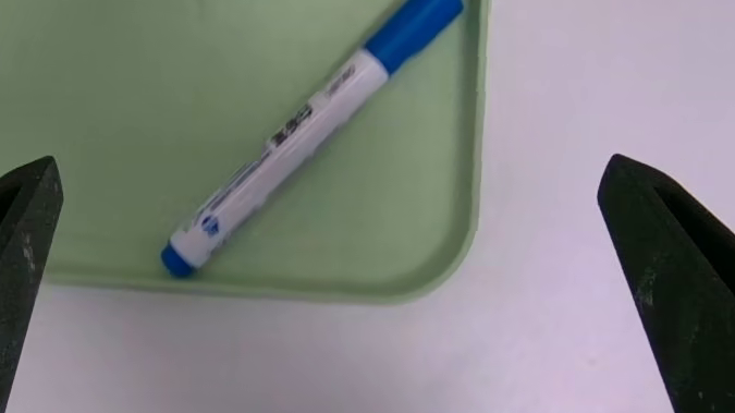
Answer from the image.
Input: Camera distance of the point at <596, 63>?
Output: About 276 mm
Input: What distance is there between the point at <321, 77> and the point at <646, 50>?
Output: About 120 mm
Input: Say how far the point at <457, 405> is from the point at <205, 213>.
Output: About 119 mm
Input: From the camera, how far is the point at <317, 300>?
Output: About 269 mm
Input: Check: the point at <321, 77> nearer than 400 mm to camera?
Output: Yes
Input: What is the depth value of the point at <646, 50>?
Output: About 277 mm
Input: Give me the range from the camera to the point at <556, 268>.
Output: About 273 mm
